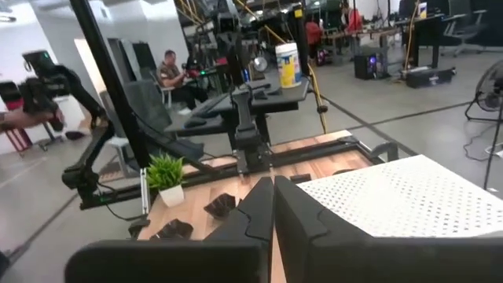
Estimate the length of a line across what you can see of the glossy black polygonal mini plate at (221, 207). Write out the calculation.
Physical size: about 7.7 cm
Edges: (211, 215), (231, 196)
Size in pixels = sqrt((231 - 211)^2 + (215 - 196)^2) = 28 px
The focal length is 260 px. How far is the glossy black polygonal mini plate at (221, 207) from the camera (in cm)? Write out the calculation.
Depth = focal length * physical size / size in pixels = 260 * 7.7 / 28 = 71.5 cm
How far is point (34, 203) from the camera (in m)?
2.890
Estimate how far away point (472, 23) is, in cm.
394.7
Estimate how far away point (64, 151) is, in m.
4.582
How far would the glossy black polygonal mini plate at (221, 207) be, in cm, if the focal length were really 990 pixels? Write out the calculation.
Depth = focal length * physical size / size in pixels = 990 * 7.7 / 28 = 272.2 cm
